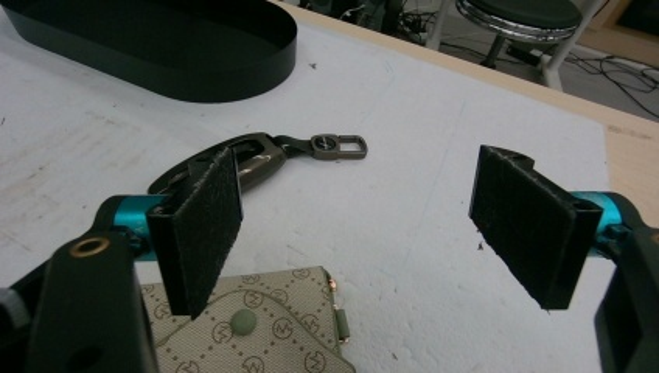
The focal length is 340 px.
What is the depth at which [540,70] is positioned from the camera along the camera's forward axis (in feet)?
5.435

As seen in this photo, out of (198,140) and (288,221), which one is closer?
(288,221)

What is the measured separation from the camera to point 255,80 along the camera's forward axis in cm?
27.8

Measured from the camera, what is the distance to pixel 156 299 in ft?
0.495

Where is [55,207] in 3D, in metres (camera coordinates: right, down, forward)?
(-0.161, 0.013, 0.198)

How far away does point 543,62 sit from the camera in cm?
162.4

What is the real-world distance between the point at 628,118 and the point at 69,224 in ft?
1.524

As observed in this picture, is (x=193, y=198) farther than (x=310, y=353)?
No

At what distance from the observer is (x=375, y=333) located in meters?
0.169

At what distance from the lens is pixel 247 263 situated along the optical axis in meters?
0.186

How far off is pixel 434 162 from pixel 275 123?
126mm

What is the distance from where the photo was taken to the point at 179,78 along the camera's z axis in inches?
10.28

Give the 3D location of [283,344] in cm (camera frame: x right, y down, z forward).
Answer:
(-1.9, 6.5, 13.8)

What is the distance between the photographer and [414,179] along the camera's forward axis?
9.45 inches

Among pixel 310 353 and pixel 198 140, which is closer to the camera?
pixel 310 353

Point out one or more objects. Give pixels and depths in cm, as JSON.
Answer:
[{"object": "wallet", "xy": [257, 330], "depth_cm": 14.0}, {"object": "key fob", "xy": [260, 159], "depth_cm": 21.8}]

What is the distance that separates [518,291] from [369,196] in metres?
0.102

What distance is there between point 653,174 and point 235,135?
33.0 cm
